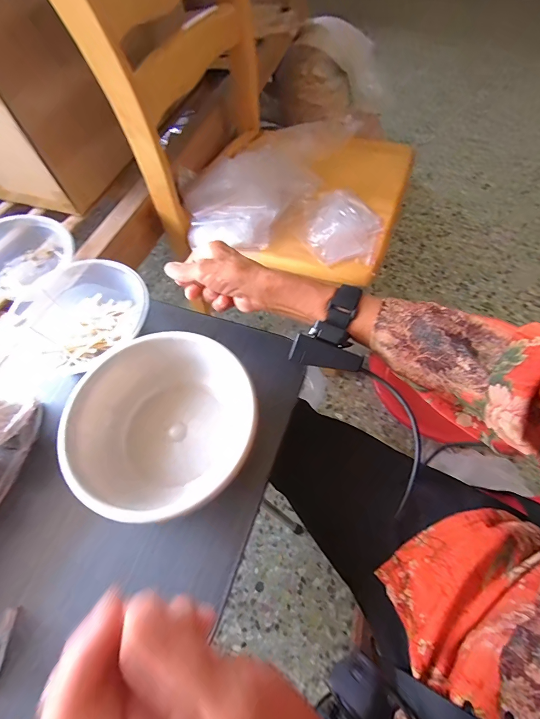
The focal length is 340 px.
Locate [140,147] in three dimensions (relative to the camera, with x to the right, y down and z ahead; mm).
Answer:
(-201, -329, 524)

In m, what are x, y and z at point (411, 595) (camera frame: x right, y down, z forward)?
(0.149, 0.249, 0.364)

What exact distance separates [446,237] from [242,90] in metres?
0.81

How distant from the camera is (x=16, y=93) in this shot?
52.2 centimetres

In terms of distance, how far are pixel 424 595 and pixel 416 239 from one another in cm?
110.7

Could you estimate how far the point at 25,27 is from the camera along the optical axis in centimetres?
48.1

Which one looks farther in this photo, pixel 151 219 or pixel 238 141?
pixel 238 141

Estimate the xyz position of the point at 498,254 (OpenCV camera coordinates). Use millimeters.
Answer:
(752, -346, 1124)

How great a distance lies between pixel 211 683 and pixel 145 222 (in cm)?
65.7

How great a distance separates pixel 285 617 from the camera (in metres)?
0.71

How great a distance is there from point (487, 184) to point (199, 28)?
3.685 feet

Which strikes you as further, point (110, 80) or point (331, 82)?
point (331, 82)

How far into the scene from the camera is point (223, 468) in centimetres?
33.8

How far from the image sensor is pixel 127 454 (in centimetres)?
37.3

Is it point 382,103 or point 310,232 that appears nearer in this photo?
point 310,232

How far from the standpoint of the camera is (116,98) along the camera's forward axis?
0.47m

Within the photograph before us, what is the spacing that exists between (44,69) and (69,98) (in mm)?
45

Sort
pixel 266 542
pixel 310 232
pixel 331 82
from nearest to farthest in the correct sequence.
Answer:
pixel 310 232 < pixel 266 542 < pixel 331 82

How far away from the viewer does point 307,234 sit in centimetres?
64.0

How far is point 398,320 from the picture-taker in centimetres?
32.2

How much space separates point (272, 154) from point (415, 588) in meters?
0.80

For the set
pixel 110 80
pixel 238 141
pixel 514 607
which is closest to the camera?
pixel 514 607

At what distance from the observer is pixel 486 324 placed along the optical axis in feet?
0.99
